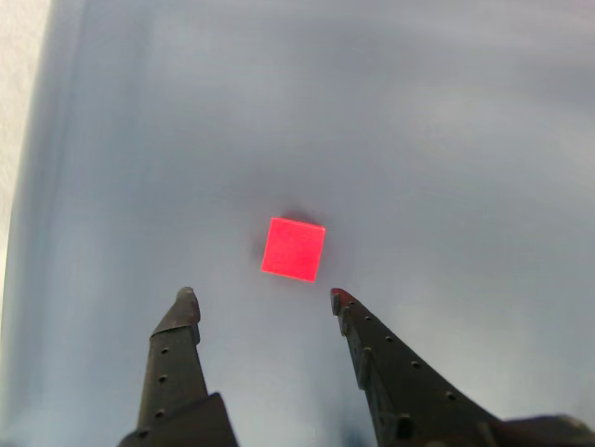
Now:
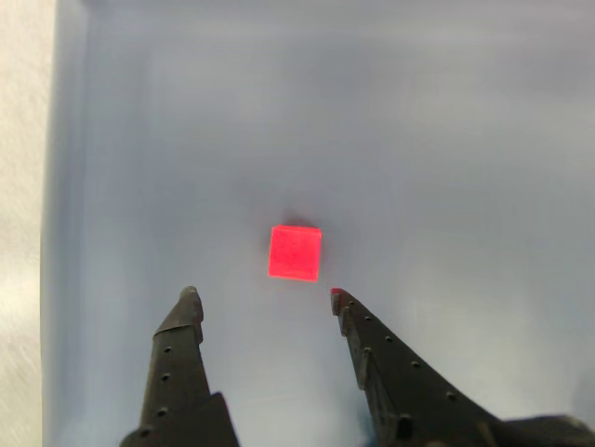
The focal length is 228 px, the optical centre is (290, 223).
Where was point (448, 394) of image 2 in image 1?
on the gripper
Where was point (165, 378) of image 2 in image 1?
on the gripper
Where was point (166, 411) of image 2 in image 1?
on the gripper
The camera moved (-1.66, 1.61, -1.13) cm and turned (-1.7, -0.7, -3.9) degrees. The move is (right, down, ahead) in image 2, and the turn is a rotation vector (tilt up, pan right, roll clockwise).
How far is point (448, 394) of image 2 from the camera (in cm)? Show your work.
Same point in image 1: it moves with the camera, so can't triangulate
Depth by eye ≈ 6.3 cm
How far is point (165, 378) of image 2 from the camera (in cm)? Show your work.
Same point in image 1: it moves with the camera, so can't triangulate
Depth by eye ≈ 7.1 cm
